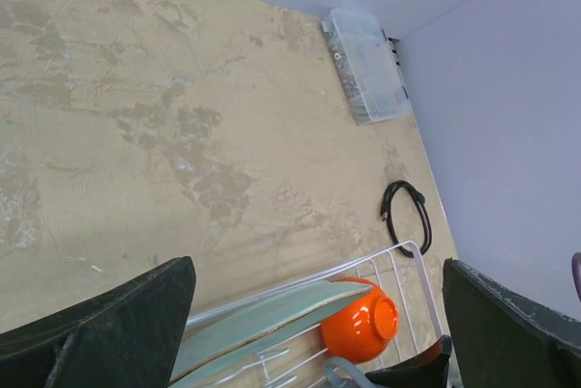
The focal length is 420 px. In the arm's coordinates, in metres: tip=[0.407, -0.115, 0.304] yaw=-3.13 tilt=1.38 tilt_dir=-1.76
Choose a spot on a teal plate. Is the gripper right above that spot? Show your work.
Teal plate: at (265, 323)
Going straight down, the gripper lands at: (66, 336)
Error right in the image: about 0.078 m
Error up in the image: about 0.004 m
Image right, in the arm's axes = (cos(yaw), sin(yaw)) = (cos(-3.13), sin(-3.13)) = (-1.000, -0.012)
Image up, in the arm's axes = (-sin(yaw), cos(yaw)) = (0.012, -1.000)
Move = error right * image right + error up * image up = 0.078 * (-1.000, -0.012) + 0.004 * (0.012, -1.000) = (-0.078, -0.005) m
Goal = tip + move = (0.407, -0.115) + (-0.078, -0.005) = (0.329, -0.120) m
Distance to move = sqrt((-0.078)^2 + (-0.005)^2) = 0.078 m
Lined up (within 0.02 m)? 0.078 >= 0.02, so no
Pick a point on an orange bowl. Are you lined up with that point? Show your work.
Orange bowl: at (358, 329)
Going straight down, the gripper lands at: (66, 336)
Error right in the image: about 0.281 m
Error up in the image: about 0.030 m
Image right, in the arm's axes = (cos(yaw), sin(yaw)) = (cos(-3.13), sin(-3.13)) = (-1.000, -0.012)
Image up, in the arm's axes = (-sin(yaw), cos(yaw)) = (0.012, -1.000)
Move = error right * image right + error up * image up = 0.281 * (-1.000, -0.012) + 0.030 * (0.012, -1.000) = (-0.281, -0.033) m
Goal = tip + move = (0.407, -0.115) + (-0.281, -0.033) = (0.126, -0.148) m
Distance to move = sqrt((-0.281)^2 + (-0.033)^2) = 0.283 m
Lined up (within 0.02 m)? 0.283 >= 0.02, so no
